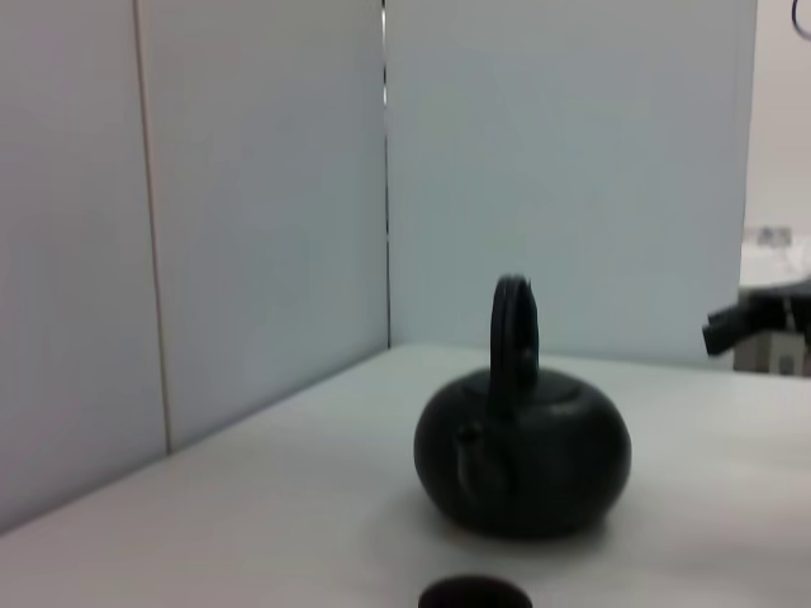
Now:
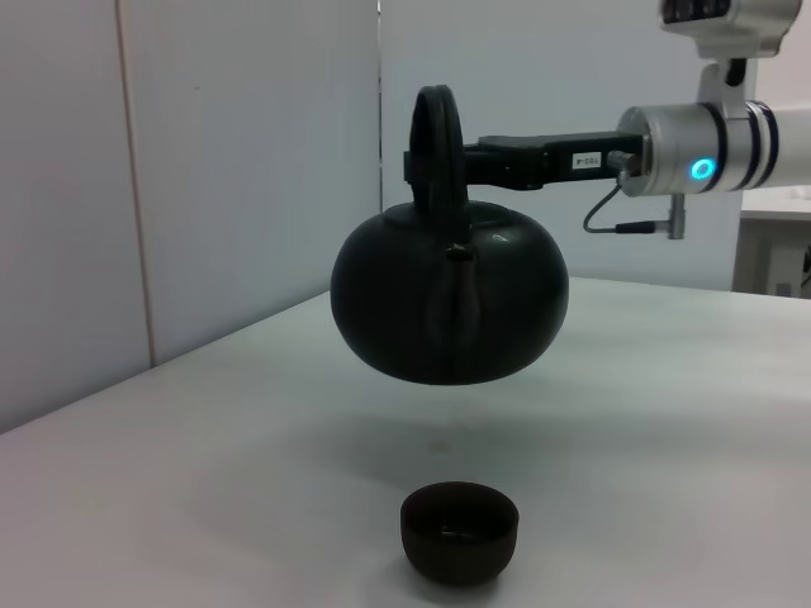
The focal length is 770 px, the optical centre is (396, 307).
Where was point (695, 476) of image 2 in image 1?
[704, 570]
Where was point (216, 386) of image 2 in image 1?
[231, 478]
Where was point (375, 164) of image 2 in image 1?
[383, 251]
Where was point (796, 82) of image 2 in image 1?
[788, 160]
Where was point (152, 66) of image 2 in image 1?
[175, 172]
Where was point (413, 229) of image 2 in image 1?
moved
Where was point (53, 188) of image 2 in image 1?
[81, 289]
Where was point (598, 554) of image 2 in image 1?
out of view
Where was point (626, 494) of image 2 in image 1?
[638, 589]
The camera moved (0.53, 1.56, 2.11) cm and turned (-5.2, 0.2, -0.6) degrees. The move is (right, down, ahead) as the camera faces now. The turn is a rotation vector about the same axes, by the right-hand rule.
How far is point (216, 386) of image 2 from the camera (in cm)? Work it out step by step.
Same point in image 1: (231, 478)
Lens distortion: small
Corrected for the turn = (231, 478) rotated by (5.2, -0.2, 0.6) degrees = (229, 404)
Disparity in y = 404 − 386 = 18 px
Pixels from centre = 404 − 307 = 97 px
Depth = (focal length × move down − pixels from centre × move ahead) / disparity = (770 × 1.56 − 97 × 2.11) / 18 = (1201.2 − 204.67) / 18 = 996.53 / 18 = 55.4 cm
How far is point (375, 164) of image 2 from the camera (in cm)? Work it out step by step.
Same point in image 1: (383, 251)
Lens distortion: small
Corrected for the turn = (383, 251) rotated by (5.2, -0.2, 0.6) degrees = (381, 180)
Disparity in y = 180 − 164 = 16 px
Pixels from centre = 180 − 307 = -127 px
Depth = (focal length × move down − pixels from centre × move ahead) / disparity = (770 × 1.56 − (-127) × 2.11) / 16 = (1201.2 − (-267.97)) / 16 = 1469.17 / 16 = 91.8 cm
